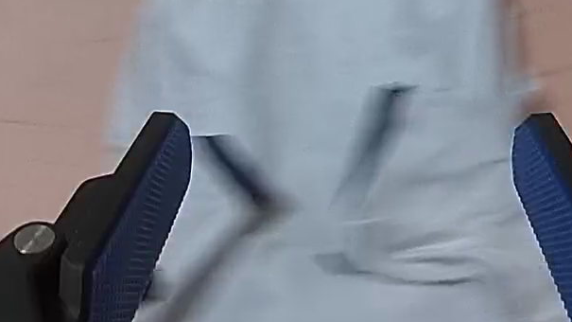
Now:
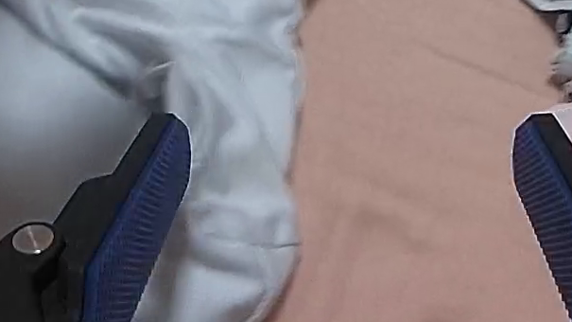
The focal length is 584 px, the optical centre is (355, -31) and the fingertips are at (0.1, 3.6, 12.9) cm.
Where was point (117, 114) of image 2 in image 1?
[458, 298]
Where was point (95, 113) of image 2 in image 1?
[442, 303]
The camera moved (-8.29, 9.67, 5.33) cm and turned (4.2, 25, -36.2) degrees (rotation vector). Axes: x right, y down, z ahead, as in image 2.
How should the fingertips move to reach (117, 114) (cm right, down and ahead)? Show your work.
Match in image 1: (458, 298)
Lens distortion: too large to triangulate
Depth by eye ≈ 15.1 cm
Right of the camera ≈ -6.7 cm
Down from the camera ≈ 4.1 cm
Offset = (right, down, depth) − fingertips = (-6.7, 4.1, 15.1) − (0.1, 3.6, 12.9) = (-6.8, 0.5, 2.2) cm
Between the fingers? no
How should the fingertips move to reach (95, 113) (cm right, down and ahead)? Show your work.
Match in image 1: (442, 303)
Lens distortion: too large to triangulate
Depth by eye ≈ 14.7 cm
Right of the camera ≈ -7.2 cm
Down from the camera ≈ 4.0 cm
Offset = (right, down, depth) − fingertips = (-7.2, 4.0, 14.7) − (0.1, 3.6, 12.9) = (-7.3, 0.4, 1.8) cm
Between the fingers? no
